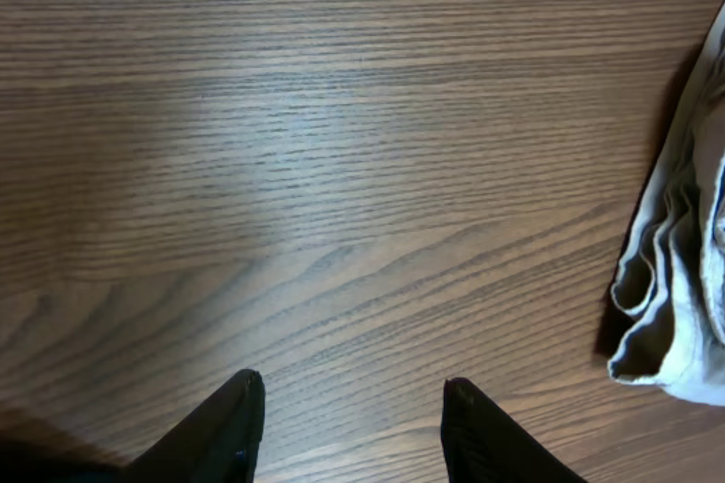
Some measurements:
### I'd like the distance from the camera to the beige twill-cloth trousers at <704, 287>. In cm, please. A rough figure will do.
The beige twill-cloth trousers at <704, 287> sits about 30 centimeters away.

### Does the end effector have to travel left to line up with the beige twill-cloth trousers at <704, 287>?
nope

